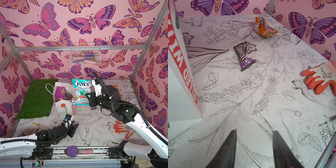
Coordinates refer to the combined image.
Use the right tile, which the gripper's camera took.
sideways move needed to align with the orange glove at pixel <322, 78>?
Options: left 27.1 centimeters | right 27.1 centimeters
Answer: right 27.1 centimeters
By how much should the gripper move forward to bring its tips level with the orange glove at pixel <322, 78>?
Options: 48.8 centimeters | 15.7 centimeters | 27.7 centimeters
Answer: 27.7 centimeters
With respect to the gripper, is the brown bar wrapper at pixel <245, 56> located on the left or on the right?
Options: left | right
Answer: left
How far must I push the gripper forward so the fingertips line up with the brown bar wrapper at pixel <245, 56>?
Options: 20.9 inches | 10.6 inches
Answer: 10.6 inches
